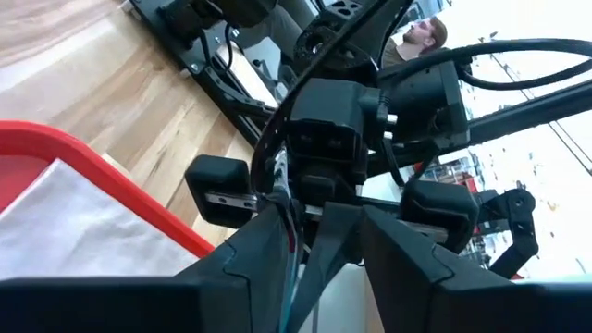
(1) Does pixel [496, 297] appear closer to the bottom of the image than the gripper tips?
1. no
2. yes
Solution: 2
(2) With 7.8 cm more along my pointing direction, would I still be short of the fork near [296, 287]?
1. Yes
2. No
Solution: 2
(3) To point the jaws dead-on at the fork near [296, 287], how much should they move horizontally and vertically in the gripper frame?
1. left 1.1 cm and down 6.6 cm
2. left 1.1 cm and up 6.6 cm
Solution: 1
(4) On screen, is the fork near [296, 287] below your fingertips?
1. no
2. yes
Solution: 2
